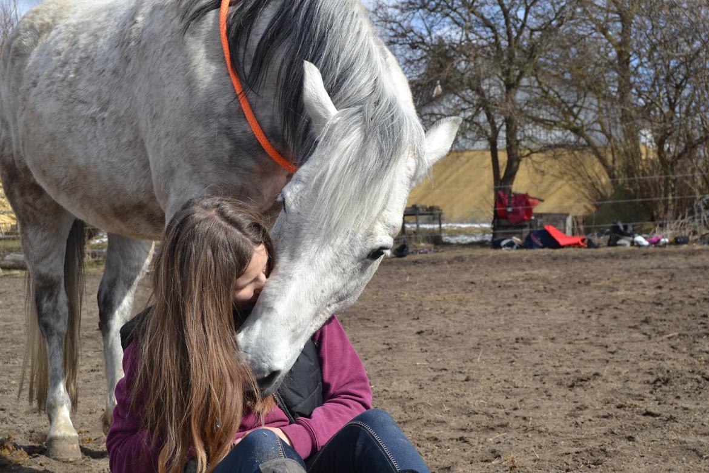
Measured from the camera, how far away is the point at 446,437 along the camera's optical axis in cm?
285

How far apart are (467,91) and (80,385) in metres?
10.6

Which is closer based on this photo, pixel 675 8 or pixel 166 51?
pixel 166 51

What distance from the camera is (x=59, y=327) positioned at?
11.0ft

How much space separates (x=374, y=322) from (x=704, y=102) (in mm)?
8386

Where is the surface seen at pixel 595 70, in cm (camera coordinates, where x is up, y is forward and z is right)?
(303, 1257, 440)

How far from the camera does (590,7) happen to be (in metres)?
12.2

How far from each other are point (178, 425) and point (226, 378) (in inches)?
6.0

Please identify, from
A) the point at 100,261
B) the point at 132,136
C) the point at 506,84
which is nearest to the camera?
the point at 132,136

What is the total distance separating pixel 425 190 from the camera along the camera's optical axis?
18578 millimetres

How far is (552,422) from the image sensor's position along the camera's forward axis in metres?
3.00

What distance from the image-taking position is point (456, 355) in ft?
14.0

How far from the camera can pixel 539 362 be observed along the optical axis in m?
4.04

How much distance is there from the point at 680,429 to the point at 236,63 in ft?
7.44

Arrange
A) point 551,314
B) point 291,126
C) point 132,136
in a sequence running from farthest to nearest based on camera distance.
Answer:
point 551,314 → point 132,136 → point 291,126

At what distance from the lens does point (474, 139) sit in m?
13.5

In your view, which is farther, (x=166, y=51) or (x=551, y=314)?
(x=551, y=314)

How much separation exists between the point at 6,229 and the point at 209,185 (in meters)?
9.93

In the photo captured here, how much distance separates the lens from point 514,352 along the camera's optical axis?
169 inches

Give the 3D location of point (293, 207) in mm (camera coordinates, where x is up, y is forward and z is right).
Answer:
(80, 1868, -165)

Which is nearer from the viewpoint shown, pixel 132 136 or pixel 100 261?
pixel 132 136

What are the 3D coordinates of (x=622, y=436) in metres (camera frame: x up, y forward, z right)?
(-0.81, 2.78, 1.08)

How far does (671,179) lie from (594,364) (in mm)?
8911
